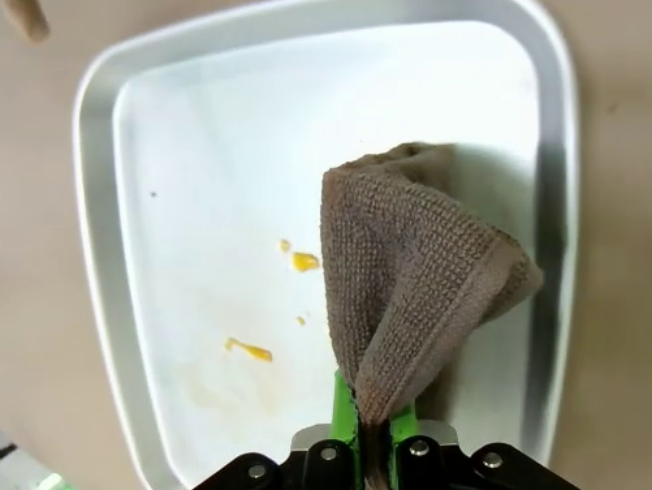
### What's the depth of pixel <3, 115> in this frame? Give it in inches.
~15 inches

### What's the depth of pixel <587, 21> in this frame? Give it in inches.
~7 inches

### What's the depth of pixel <349, 4> in this frame? Give it in inches.
~8 inches

### What's the depth of pixel <236, 252> in this frame? Give it in inches.
~11 inches

